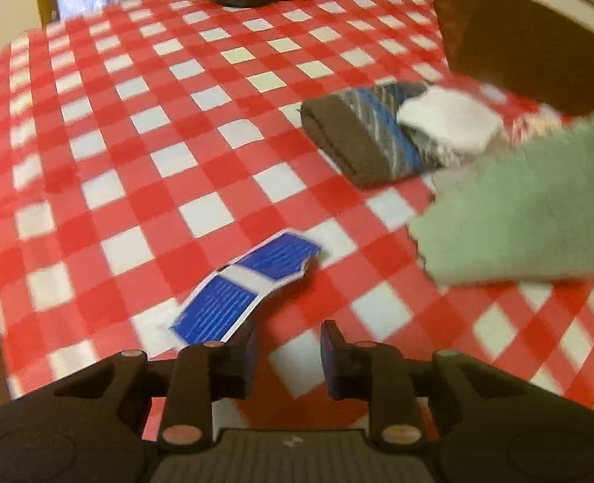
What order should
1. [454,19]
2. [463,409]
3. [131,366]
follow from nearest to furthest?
[463,409] → [131,366] → [454,19]

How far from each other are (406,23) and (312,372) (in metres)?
0.434

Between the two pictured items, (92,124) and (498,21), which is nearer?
(92,124)

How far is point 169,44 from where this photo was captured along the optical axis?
341 mm

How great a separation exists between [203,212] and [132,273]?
0.194ft

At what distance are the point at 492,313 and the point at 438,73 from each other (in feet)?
0.864

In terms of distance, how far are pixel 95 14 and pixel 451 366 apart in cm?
53.9

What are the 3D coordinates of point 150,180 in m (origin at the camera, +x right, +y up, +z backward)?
(-0.100, 0.042, -0.243)

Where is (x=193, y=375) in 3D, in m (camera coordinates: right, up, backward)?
(-0.025, -0.032, -0.084)

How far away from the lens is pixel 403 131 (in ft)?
0.864

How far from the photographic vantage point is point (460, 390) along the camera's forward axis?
0.240ft

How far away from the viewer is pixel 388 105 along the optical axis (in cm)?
28.2

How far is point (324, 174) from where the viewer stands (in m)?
0.259

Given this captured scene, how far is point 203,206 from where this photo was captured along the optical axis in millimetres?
235

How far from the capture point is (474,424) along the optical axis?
0.193 ft

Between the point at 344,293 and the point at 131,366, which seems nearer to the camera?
the point at 131,366

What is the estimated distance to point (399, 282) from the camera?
219 mm

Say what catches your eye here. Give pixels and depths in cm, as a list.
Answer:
- folded dark striped cloth (367, 133): 25.8 cm
- blue-and-white packet (248, 287): 19.1 cm
- white cloth (451, 121): 25.4 cm
